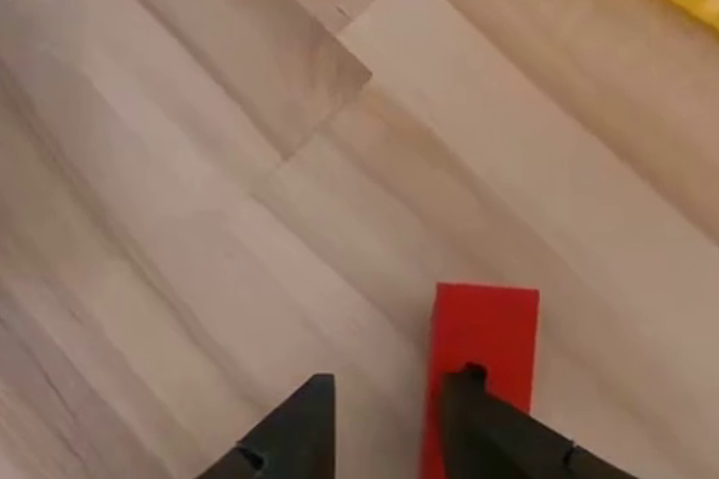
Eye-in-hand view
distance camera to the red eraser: 106 mm
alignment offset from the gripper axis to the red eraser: right: 17 mm; up: 15 mm
